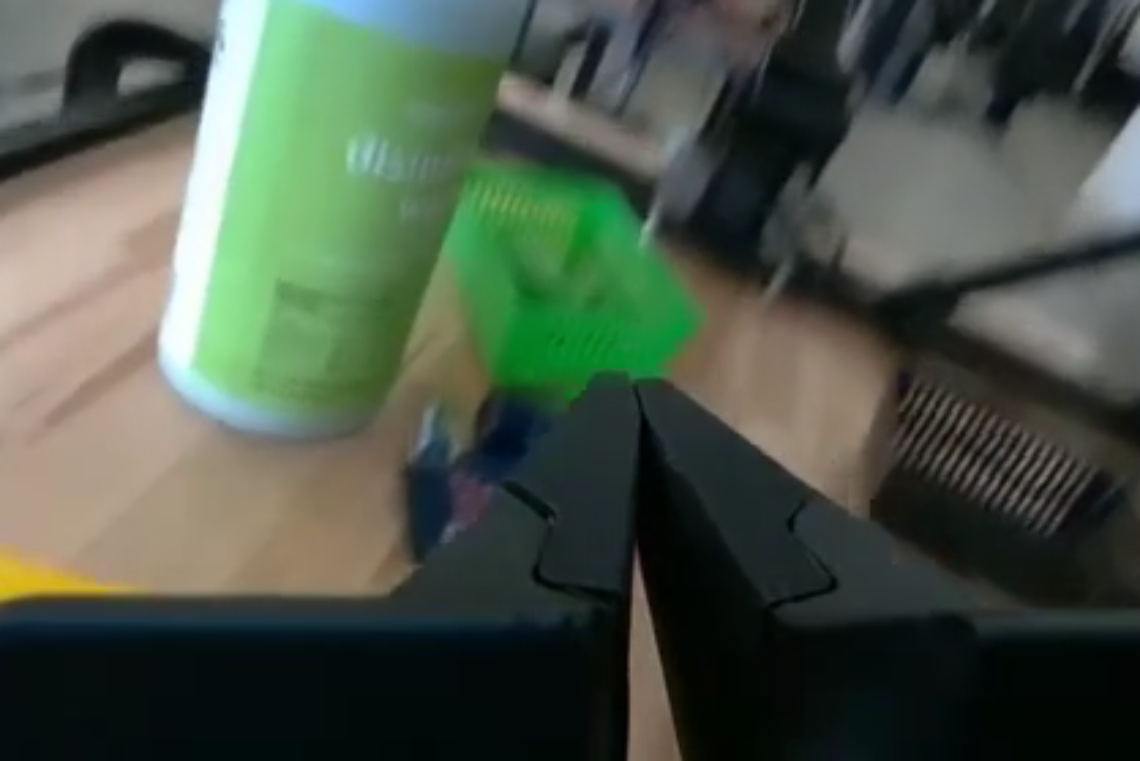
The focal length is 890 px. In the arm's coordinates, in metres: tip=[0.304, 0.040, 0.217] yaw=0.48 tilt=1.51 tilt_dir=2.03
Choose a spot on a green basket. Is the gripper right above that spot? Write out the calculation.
Green basket: pixel (582, 312)
Going straight down, the gripper lands: below the image
Error right in the image ≈ 0.054 m
Error up in the image ≈ 0.320 m
Image right, in the arm's axes = (cos(yaw), sin(yaw)) = (cos(0.48), sin(0.48)) = (0.887, 0.462)
Image up, in the arm's axes = (-sin(yaw), cos(yaw)) = (-0.462, 0.887)
Move = error right · image right + error up · image up = 0.054 · (0.887, 0.462) + 0.320 · (-0.462, 0.887) = (-0.100, 0.309) m
New position = tip + move = (0.304, 0.040) + (-0.100, 0.309) = (0.204, 0.349) m
Distance to move = √((-0.100)² + 0.309²) = 0.325 m
Lined up (within 0.02 m)? 0.325 ≥ 0.02, so no
